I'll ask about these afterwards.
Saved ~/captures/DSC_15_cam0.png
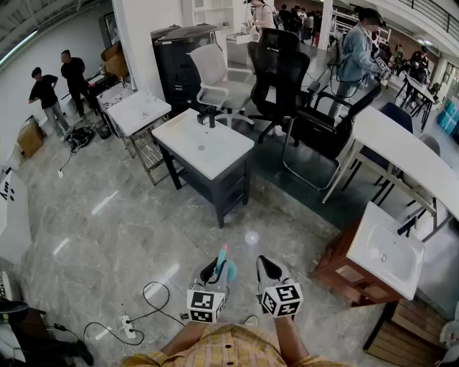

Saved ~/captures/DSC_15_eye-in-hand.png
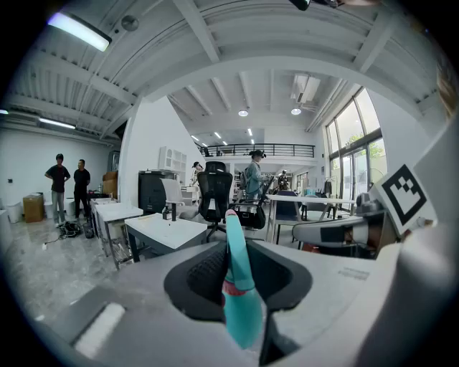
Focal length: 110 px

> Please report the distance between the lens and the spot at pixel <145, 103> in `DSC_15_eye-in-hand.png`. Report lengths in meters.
I'd say 1.42 m.
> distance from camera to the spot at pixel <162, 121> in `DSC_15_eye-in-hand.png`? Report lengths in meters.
It's 2.57 m away.
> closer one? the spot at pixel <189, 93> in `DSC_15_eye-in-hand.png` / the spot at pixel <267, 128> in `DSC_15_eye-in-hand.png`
Looks like the spot at pixel <189, 93> in `DSC_15_eye-in-hand.png`.
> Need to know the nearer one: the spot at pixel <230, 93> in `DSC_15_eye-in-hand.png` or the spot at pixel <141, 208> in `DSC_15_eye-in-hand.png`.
The spot at pixel <141, 208> in `DSC_15_eye-in-hand.png`, by the look of it.
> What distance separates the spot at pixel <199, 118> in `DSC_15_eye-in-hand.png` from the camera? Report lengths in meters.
Somewhere near 6.34 m.
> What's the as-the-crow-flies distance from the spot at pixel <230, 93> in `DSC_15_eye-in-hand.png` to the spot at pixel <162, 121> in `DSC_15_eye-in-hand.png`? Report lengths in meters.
Roughly 4.10 m.
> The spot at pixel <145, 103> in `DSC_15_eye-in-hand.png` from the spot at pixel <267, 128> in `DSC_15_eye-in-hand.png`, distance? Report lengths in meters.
5.98 m
